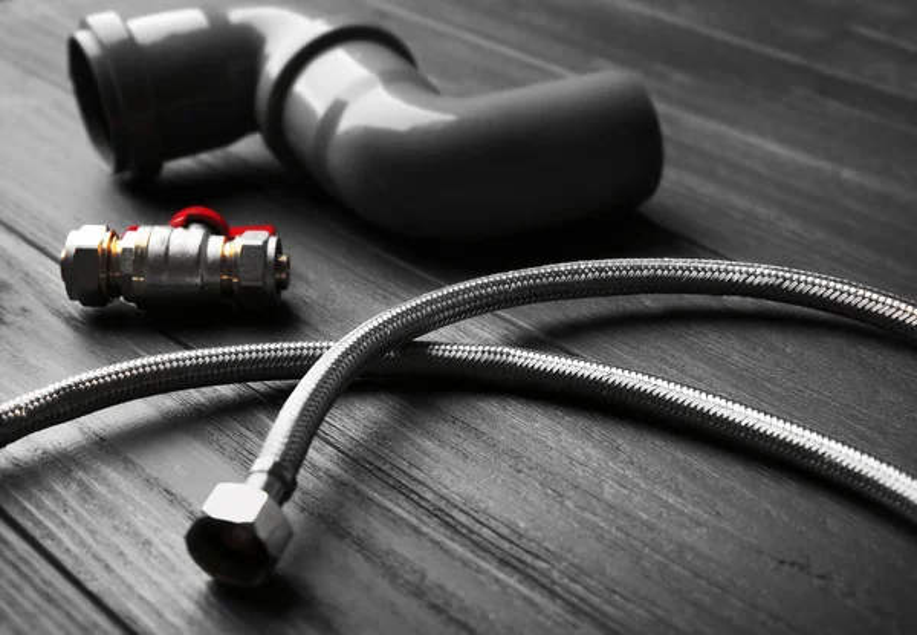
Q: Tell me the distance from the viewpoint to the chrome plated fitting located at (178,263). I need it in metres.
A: About 0.51 metres.
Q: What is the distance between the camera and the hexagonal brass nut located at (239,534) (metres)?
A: It's roughly 0.43 metres from the lens.
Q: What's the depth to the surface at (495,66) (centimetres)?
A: Maybe 69 centimetres.
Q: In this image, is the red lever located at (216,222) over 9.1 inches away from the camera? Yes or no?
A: yes
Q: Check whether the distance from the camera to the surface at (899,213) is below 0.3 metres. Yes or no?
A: no
